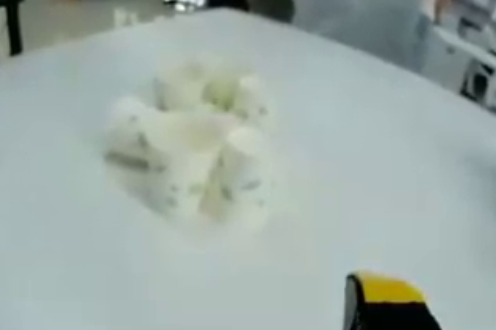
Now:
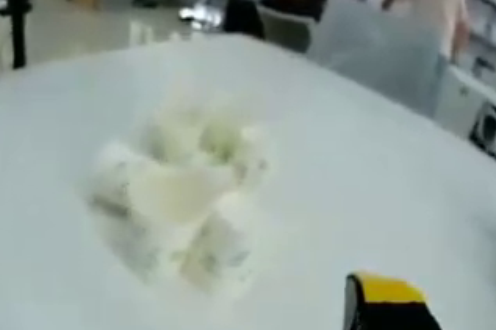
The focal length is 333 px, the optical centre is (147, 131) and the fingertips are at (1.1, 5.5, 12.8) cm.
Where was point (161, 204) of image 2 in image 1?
[178, 138]
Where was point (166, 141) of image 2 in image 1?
[172, 95]
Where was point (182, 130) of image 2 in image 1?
[185, 85]
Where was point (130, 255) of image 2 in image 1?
[149, 196]
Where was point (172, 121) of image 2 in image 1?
[176, 77]
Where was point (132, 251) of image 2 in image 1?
[151, 192]
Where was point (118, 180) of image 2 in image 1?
[132, 131]
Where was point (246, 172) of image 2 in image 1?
[247, 118]
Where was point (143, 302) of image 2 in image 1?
[162, 241]
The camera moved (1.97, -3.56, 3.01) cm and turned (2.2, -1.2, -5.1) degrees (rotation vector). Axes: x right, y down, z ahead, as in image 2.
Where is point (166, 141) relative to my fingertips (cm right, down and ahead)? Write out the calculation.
Match in image 1: (172, 95)
Lens distortion: small
Corrected for the turn = (172, 95) rotated by (-2.2, 1.2, 5.1) degrees = (181, 110)
Parallax in y = 110 - 141 = -31 px
Pixels from centre = 110 - 131 = -21 px
Depth = (focal length * move down - pixels from centre * move ahead) / parallax = (333 * (-3.56) - (-21) * 3.01) / (-31) = (-1185.48 - (-63.21)) / (-31) = -1122.27 / (-31) = 36.2 cm
Right of the camera = (x - centre x) * depth / focal length = (166 - 147) * 36.2 / 333 = 2.1 cm
Down from the camera = (y - centre y) * depth / focal length = (141 - 131) * 36.2 / 333 = 1.1 cm
Offset = (right, down, depth) - fingertips = (2.1, 1.1, 36.2) - (1.1, 5.5, 12.8) = (1.0, -4.4, 23.4) cm
Between the fingers? no
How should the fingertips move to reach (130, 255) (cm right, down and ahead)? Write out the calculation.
Match in image 1: (149, 196)
Lens distortion: too large to triangulate
Estimated depth ≈ 30.5 cm
Right of the camera ≈ -1.6 cm
Down from the camera ≈ 12.0 cm
Offset = (right, down, depth) - fingertips = (-1.6, 12.0, 30.5) - (1.1, 5.5, 12.8) = (-2.7, 6.5, 17.7) cm
Between the fingers? no
